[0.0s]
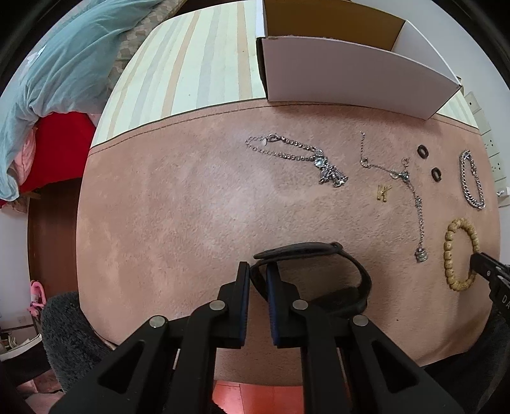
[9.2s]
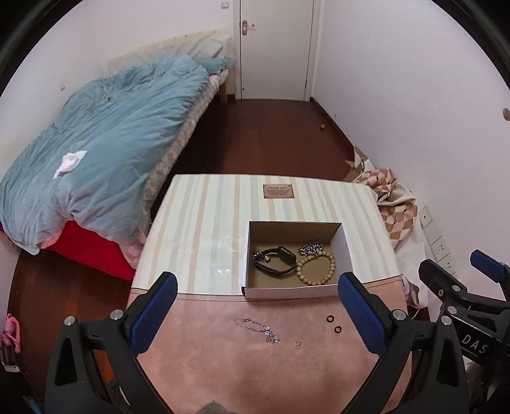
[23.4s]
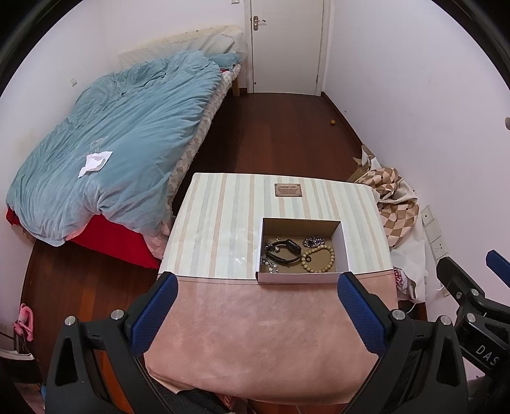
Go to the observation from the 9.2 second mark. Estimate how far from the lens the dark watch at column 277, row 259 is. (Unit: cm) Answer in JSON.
{"estimate_cm": 36.7}

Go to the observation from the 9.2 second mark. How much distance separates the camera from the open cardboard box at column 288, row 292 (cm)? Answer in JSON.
{"estimate_cm": 27.8}

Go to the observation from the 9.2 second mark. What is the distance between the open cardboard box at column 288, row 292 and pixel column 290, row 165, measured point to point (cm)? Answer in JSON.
{"estimate_cm": 111.6}

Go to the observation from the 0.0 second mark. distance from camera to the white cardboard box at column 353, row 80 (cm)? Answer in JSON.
{"estimate_cm": 11.9}

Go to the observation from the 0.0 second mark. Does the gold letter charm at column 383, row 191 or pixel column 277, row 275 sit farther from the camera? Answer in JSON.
{"estimate": "gold letter charm at column 383, row 191"}

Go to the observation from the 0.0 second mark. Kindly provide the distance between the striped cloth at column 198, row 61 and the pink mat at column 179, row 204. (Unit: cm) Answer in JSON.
{"estimate_cm": 18.9}

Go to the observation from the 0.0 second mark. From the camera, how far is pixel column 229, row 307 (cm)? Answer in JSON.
{"estimate_cm": 7.7}

